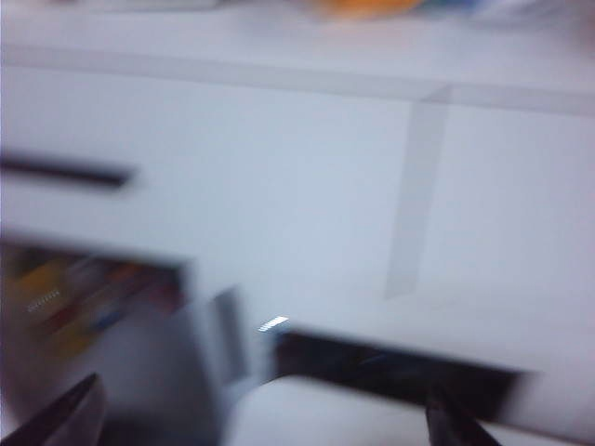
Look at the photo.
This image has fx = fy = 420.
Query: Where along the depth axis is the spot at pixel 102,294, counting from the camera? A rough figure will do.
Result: ~47 centimeters
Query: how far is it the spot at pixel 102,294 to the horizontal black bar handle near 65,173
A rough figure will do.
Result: ~16 centimeters
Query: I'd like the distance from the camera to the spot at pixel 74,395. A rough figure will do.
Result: ~8 centimeters
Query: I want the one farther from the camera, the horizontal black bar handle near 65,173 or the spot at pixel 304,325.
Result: the spot at pixel 304,325
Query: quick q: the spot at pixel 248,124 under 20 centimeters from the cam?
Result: no
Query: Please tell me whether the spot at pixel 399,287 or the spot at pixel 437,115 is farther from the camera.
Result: the spot at pixel 399,287
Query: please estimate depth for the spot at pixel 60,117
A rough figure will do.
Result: ~33 centimeters
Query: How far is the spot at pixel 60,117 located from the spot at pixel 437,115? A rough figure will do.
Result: ~28 centimeters
